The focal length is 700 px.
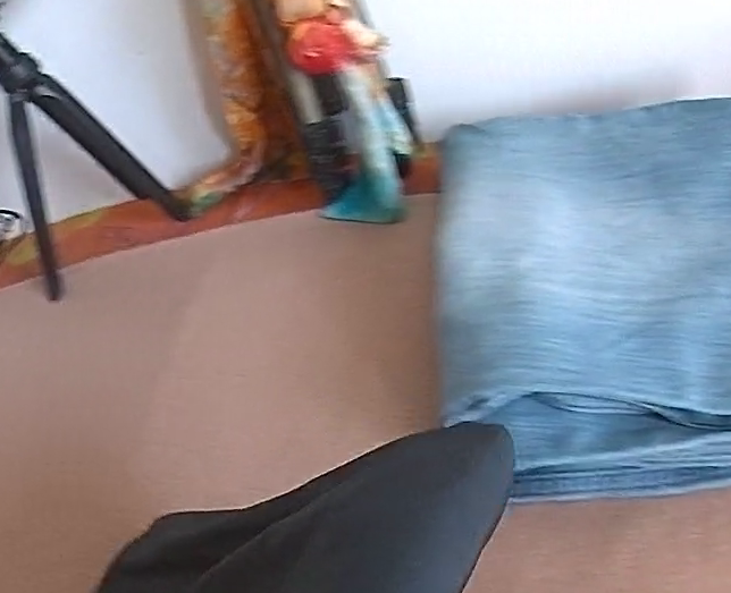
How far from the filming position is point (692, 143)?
35.5 centimetres

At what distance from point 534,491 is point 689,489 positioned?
2.52 inches

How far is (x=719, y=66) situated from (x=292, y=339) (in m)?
0.347

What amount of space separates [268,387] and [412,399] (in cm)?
7.4

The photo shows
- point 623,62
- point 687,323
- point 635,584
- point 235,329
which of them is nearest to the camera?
point 635,584

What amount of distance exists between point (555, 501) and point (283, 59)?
0.280 metres

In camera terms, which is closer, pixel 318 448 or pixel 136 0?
pixel 318 448

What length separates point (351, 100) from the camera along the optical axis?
1.304ft

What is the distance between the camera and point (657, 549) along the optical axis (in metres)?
0.237

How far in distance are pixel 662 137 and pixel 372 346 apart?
20.3 centimetres

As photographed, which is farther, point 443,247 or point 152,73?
point 152,73

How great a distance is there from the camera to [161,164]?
0.536 m

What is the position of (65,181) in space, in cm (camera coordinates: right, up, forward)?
(-24.2, 10.8, 55.1)

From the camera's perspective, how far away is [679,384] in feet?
0.833

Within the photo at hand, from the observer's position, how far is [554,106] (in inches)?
18.56

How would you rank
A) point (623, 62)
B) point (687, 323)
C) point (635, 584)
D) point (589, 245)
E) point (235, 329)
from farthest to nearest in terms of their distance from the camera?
1. point (623, 62)
2. point (235, 329)
3. point (589, 245)
4. point (687, 323)
5. point (635, 584)

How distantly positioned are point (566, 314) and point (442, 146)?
18.4 cm

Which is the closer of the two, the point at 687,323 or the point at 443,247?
the point at 687,323

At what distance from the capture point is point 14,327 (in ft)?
1.518

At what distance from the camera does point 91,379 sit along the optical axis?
1.284 ft

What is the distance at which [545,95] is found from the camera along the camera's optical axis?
46.9 centimetres

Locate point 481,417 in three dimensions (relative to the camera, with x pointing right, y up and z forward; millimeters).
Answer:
(44, -45, 265)

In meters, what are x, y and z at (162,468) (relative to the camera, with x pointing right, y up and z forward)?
(-0.097, -0.081, 0.322)
